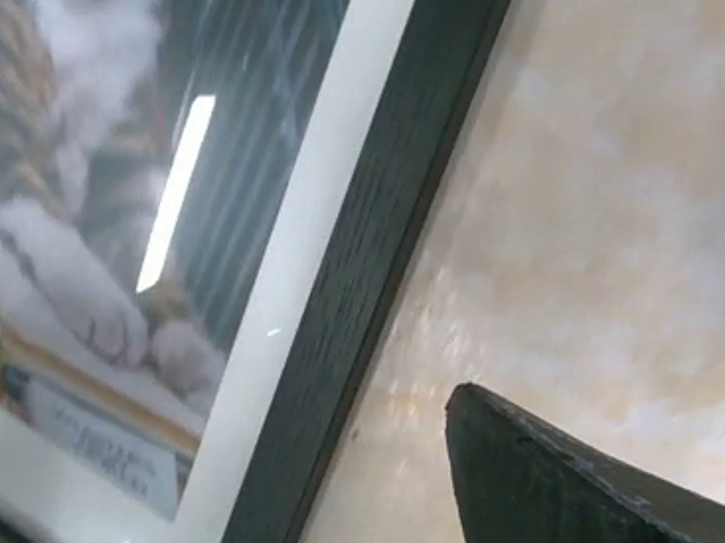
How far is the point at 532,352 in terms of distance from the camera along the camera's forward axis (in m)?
0.26

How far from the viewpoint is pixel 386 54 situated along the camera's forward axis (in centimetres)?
25.9

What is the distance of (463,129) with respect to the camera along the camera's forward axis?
0.838ft

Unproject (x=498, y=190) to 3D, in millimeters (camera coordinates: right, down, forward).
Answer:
(37, -23, 254)

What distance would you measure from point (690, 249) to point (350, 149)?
9.8 cm

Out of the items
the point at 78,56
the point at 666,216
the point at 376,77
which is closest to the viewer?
the point at 666,216

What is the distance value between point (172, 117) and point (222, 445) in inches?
4.58

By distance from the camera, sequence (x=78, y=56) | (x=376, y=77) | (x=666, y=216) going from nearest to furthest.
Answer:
(x=666, y=216) < (x=376, y=77) < (x=78, y=56)

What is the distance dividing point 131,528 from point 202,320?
0.09 metres

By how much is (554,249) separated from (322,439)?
94mm

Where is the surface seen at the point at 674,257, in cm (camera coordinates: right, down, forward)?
(8.0, -0.3, 24.1)

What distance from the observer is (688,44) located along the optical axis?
23.3 cm

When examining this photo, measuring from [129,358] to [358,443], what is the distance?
92 millimetres

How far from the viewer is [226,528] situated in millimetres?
301

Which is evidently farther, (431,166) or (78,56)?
(78,56)

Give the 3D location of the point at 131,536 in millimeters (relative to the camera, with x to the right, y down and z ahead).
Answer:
(-90, 103, 321)

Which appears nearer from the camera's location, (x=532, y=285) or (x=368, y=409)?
(x=532, y=285)

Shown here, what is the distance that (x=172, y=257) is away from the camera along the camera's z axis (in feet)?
0.97

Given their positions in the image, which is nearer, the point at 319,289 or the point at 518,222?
the point at 518,222

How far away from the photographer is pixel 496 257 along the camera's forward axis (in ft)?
0.84

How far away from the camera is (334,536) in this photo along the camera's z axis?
0.29m

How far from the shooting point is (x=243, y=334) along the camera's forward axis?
0.29m

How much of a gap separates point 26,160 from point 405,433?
0.570 feet
